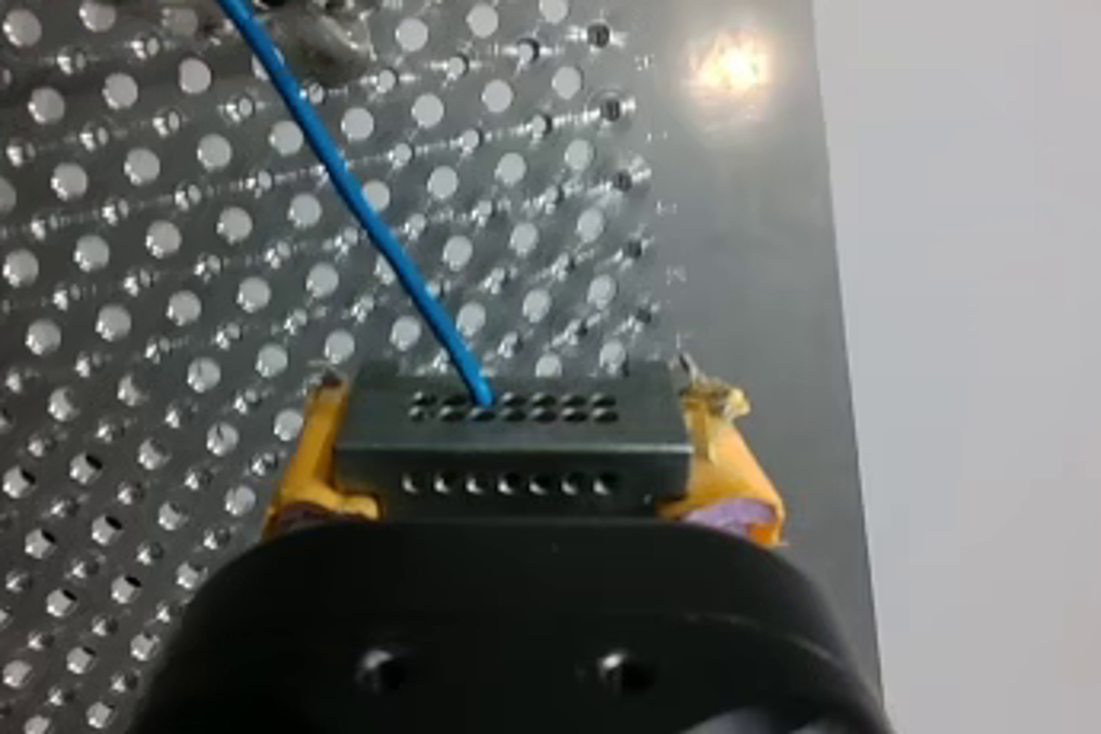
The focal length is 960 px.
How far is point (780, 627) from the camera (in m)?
0.078
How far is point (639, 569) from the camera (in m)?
0.083
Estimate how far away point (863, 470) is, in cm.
35.2
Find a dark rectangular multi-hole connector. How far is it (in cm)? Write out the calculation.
Location: (576, 451)
Opposite edges: (336, 440), (687, 440)
Apparent span = 687 − 336 = 351 px
Real span ≈ 4.3 cm
Distance from the camera = focal length × real span ÷ apparent span = 960 × 4.3 ÷ 351 = 11.8 cm
